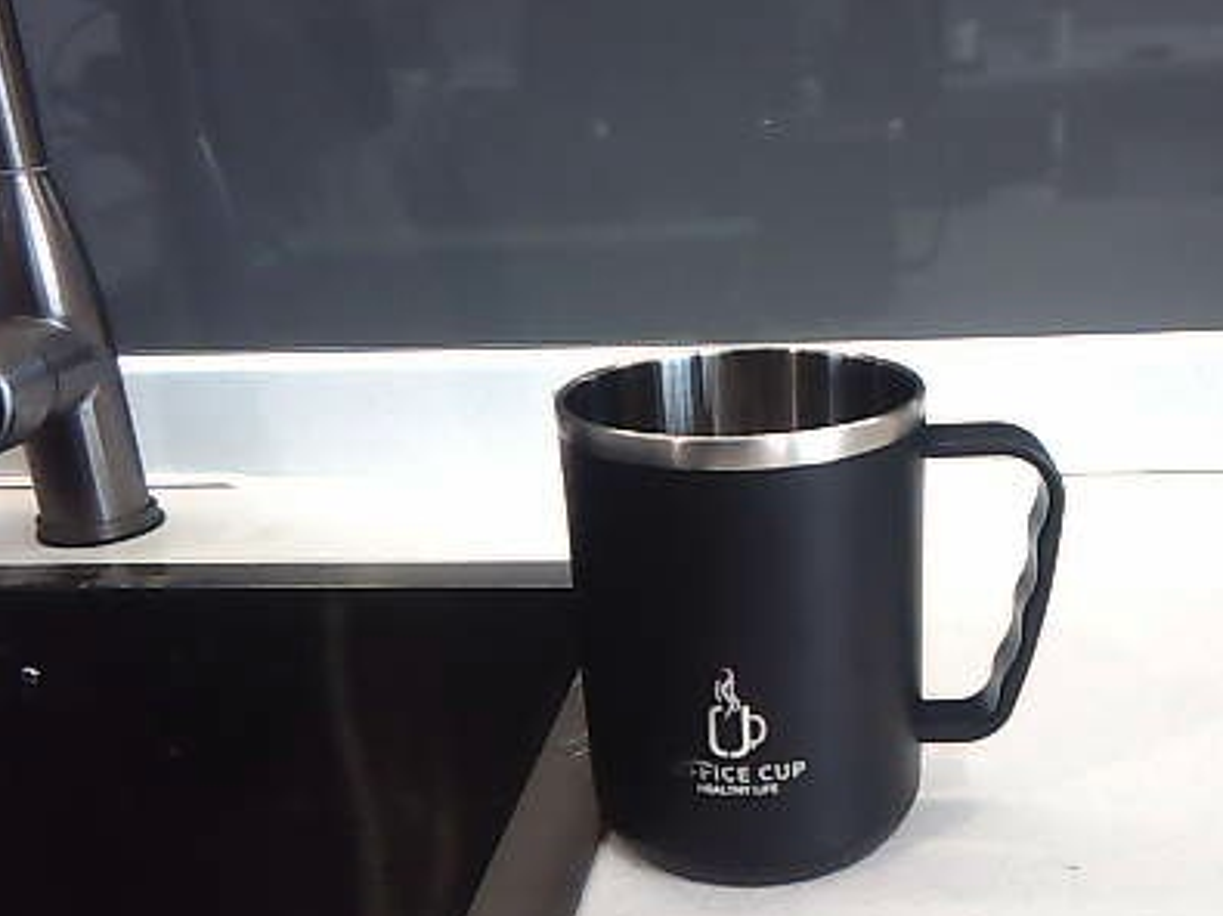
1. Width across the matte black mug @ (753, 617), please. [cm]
11.1 cm
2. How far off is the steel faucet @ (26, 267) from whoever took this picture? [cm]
Looks like 53.3 cm.
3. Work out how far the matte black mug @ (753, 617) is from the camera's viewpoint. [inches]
Approximately 11.7 in.
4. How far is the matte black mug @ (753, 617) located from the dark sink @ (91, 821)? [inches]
My estimate is 14.3 in.
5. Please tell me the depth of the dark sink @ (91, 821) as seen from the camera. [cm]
About 54.4 cm.
